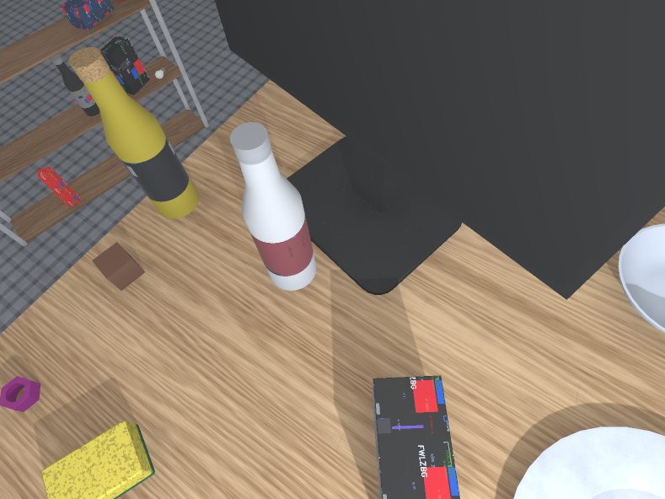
Query: Please report the distance between the lens and the cube at (118, 266).
Result: 51.1 cm
Query: Checking: how far is the bottle at (273, 211) from my camera right now?
Result: 38.6 cm
Query: Quick one: the point at (390, 380) or the nut at (13, 390), which is farther out from the camera?
Result: the nut at (13, 390)
Query: What is the depth separation between the point at (625, 460) and the point at (299, 97), the farther of the two?
Result: 10.5 cm
Query: Find the depth of the point at (296, 247).
Result: 44.0 cm
Query: Which is the more faraway one, the point at (337, 122) or the point at (590, 120)?
Result: the point at (337, 122)
Query: For this image, determine the depth of the point at (587, 244).
Result: 30.6 cm
